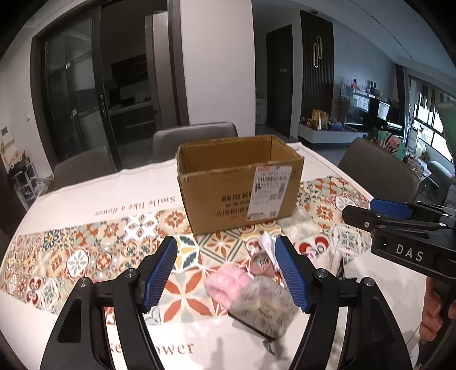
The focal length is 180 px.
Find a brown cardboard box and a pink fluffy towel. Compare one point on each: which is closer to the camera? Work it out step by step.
Brown cardboard box: at (216, 171), depth ~ 27.9 cm
Pink fluffy towel: at (227, 283), depth ~ 22.5 cm
Comparison: 22.5 < 27.9
Closer to the camera: pink fluffy towel
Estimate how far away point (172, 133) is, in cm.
67.9
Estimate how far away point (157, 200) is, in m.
0.47
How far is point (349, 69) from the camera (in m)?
1.91
